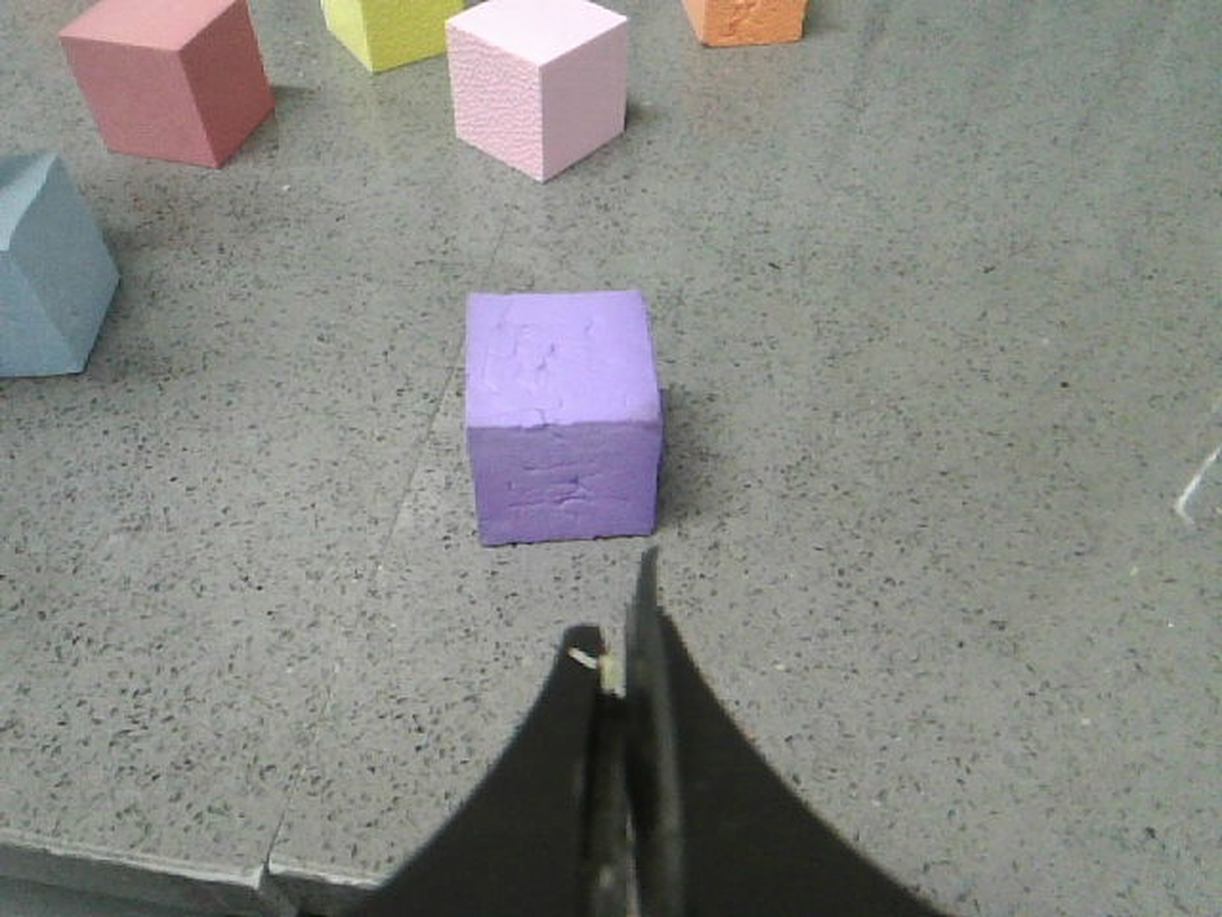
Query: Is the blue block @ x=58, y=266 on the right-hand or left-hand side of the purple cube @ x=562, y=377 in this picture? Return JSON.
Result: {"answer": "left"}
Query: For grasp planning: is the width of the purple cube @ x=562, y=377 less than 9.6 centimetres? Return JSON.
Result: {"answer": true}
